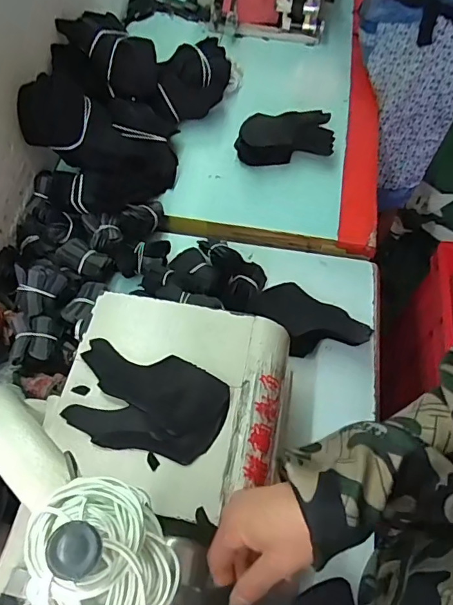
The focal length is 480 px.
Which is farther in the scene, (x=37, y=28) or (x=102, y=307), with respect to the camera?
(x=37, y=28)

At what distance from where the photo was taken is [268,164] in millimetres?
843

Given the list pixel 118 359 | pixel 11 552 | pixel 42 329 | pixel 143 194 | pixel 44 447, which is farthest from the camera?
pixel 143 194

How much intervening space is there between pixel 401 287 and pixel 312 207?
3.583ft

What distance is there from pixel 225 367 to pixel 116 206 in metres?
0.353

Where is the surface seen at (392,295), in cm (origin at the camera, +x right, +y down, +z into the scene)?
(62.9, -2.3, 184.3)

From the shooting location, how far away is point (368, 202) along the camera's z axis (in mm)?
1064

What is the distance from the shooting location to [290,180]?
865 millimetres

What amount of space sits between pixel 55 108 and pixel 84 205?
0.440 feet

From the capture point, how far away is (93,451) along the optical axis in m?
0.430

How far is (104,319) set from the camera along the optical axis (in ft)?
1.685

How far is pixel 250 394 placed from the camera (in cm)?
47.2

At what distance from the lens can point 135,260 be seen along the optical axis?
702 mm

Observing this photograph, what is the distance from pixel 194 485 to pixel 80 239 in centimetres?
42.9

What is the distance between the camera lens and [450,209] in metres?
1.908

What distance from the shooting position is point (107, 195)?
771mm

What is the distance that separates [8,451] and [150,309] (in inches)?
9.36

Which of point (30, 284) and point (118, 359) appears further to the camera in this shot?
point (30, 284)

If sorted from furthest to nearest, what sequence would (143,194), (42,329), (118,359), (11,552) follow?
(143,194), (42,329), (118,359), (11,552)

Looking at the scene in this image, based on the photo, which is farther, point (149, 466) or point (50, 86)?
point (50, 86)

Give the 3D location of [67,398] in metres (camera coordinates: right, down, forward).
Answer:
(-0.157, 0.095, 0.461)

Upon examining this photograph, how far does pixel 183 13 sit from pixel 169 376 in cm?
95.5

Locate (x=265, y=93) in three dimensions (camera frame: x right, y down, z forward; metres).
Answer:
(0.077, -0.419, 1.002)
